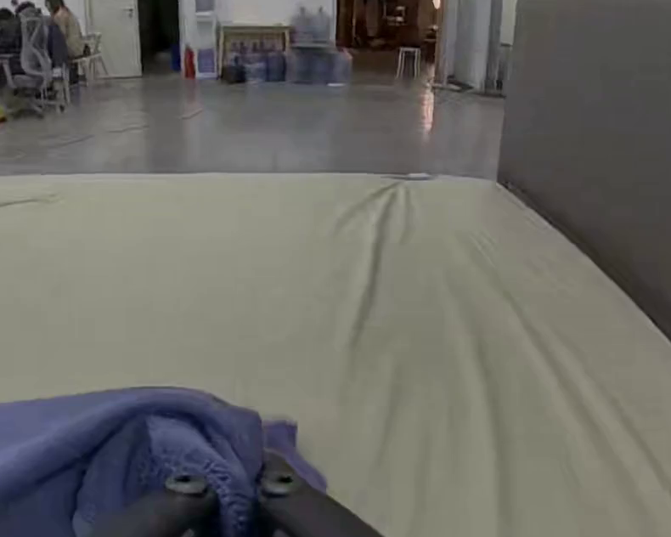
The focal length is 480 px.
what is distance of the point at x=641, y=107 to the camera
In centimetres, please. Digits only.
67.4

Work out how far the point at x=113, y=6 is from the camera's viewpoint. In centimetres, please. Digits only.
544.3

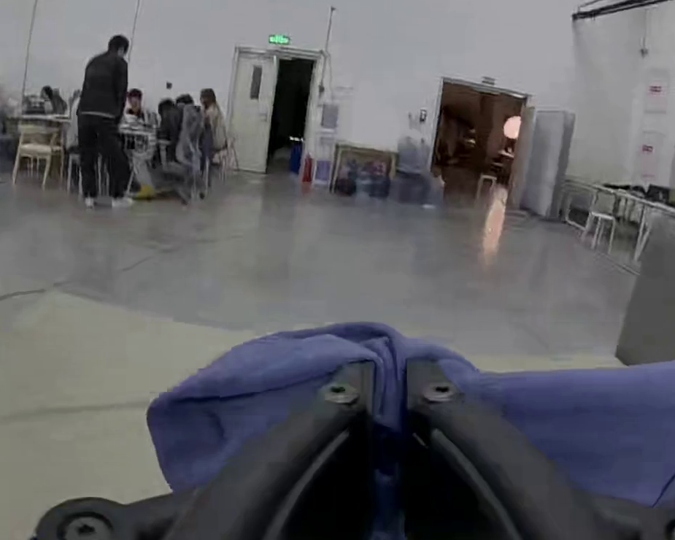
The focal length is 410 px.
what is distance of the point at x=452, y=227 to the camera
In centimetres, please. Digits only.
511.8

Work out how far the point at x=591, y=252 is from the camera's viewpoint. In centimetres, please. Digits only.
463.0

